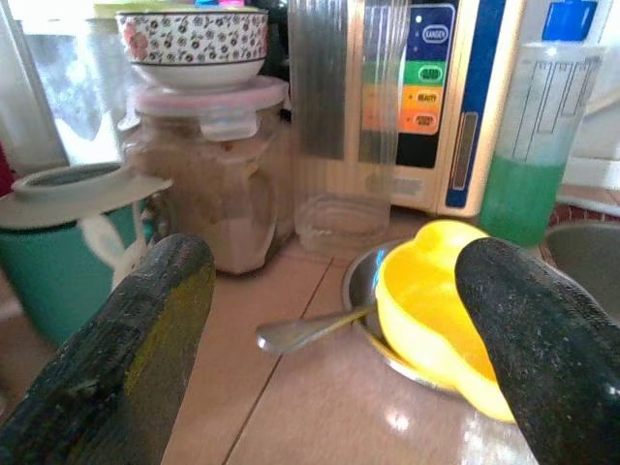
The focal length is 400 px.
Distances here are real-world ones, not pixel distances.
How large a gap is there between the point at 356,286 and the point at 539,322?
20.5 cm

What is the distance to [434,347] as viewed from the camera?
0.615ft

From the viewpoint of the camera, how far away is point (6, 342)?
25.1cm

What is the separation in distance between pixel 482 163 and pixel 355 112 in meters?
0.127

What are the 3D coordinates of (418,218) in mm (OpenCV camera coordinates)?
(108, -14, 396)

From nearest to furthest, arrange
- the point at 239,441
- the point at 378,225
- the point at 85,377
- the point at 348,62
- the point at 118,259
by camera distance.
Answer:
1. the point at 85,377
2. the point at 239,441
3. the point at 118,259
4. the point at 348,62
5. the point at 378,225

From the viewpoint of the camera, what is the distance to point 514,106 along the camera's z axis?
1.032ft

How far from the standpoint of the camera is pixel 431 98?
0.331 m

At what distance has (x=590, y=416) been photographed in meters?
0.058

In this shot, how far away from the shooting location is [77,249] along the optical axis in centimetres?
21.1

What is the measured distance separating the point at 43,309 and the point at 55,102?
0.599ft

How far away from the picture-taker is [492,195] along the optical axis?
0.356 metres

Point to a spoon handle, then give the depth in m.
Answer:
[310,330], 0.207 m

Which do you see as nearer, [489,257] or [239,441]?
[489,257]

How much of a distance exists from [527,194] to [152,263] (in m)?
0.341

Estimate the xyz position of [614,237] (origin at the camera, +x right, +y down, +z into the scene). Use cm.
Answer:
(33.2, 0.6, 42.1)

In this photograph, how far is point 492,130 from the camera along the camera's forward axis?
0.329 meters

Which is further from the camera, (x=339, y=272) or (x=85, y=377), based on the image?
(x=339, y=272)
